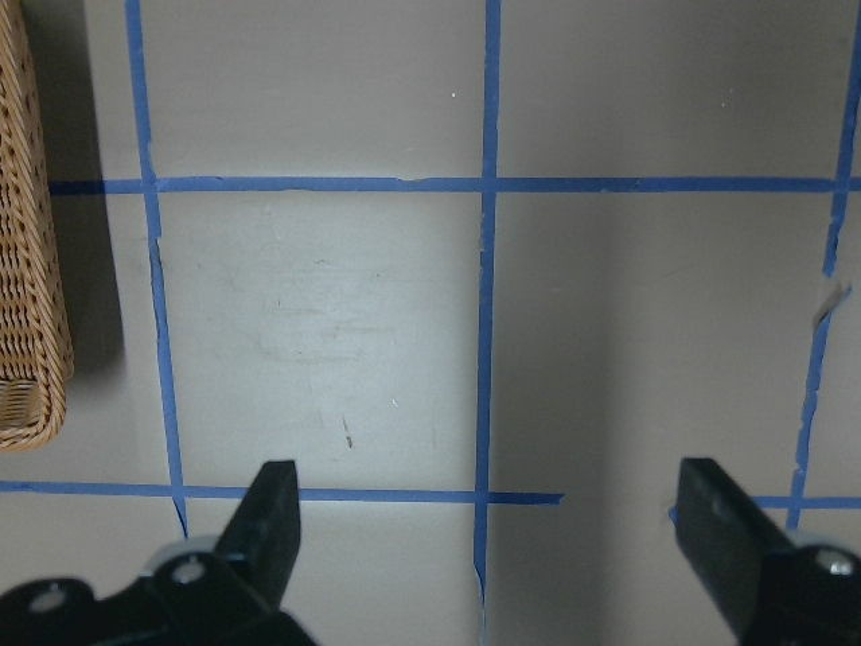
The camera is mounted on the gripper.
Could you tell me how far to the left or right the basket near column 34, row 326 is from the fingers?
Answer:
28.1cm to the left.
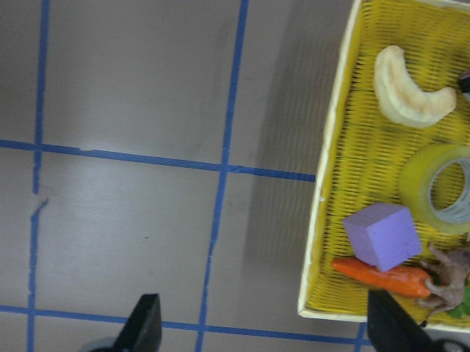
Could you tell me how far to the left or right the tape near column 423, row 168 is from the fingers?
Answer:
21.5cm to the right.
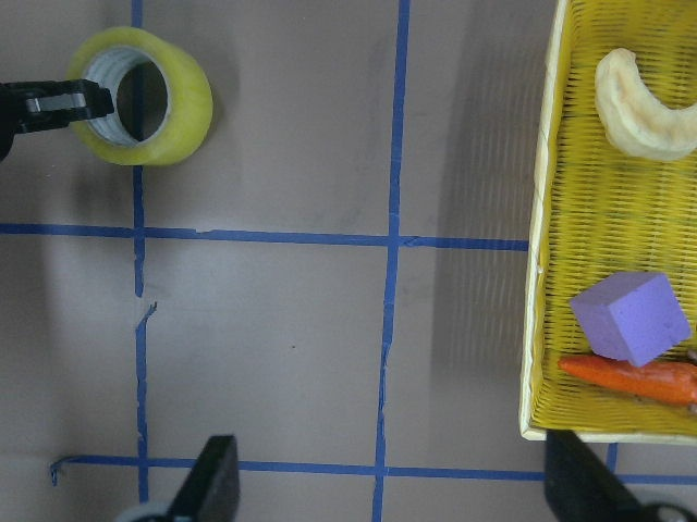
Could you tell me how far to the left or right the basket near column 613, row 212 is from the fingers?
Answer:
23.1cm to the right.
